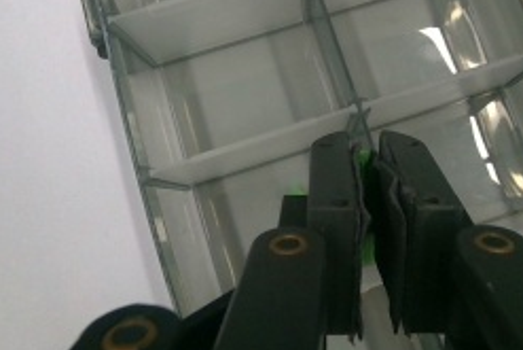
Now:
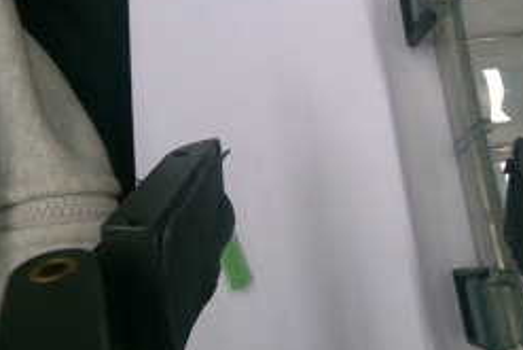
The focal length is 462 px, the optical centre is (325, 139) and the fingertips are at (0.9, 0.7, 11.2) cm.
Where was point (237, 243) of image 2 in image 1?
out of view
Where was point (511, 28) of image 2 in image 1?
[224, 39]
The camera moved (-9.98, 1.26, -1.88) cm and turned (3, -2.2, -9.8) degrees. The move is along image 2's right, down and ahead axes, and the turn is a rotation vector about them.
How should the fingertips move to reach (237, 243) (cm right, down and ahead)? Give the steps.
Match in image 1: out of view, so can't triangulate
Depth ≈ 18.1 cm
Right of the camera = (x - centre x) × depth / focal length = (237 - 325) × 18.1 / 462 = -3.4 cm
Down from the camera = (y - centre y) × depth / focal length = (243 - 139) × 18.1 / 462 = 4.1 cm
Offset = (right, down, depth) - fingertips = (-3.4, 4.1, 18.1) - (0.9, 0.7, 11.2) = (-4.3, 3.4, 6.9) cm
If I closed now, would that point be between the fingertips? no
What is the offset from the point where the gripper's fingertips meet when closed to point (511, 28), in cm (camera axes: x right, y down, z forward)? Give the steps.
Match in image 1: (224, 39)
Lens distortion: small
With the camera's turn undone = (224, 39) rotated by (-3, 2.2, 9.8) degrees = (259, 51)
Disparity in x = 259 - 511 = -252 px
Pixels from centre = 259 - 325 = -66 px
Depth = (focal length × move right - pixels from centre × move ahead) / disparity = (462 × (-9.98) - (-66) × (-1.88)) / (-252) = (-4610.76 - 124.08) / (-252) = -4734.84 / (-252) = 18.8 cm
Right of the camera = (x - centre x) × depth / focal length = (511 - 325) × 18.8 / 462 = 7.6 cm
Down from the camera = (y - centre y) × depth / focal length = (28 - 139) × 18.8 / 462 = -4.5 cm
Offset = (right, down, depth) - fingertips = (7.6, -4.5, 18.8) - (0.9, 0.7, 11.2) = (6.7, -5.2, 7.6) cm
If I closed now, would that point be between the fingertips? no
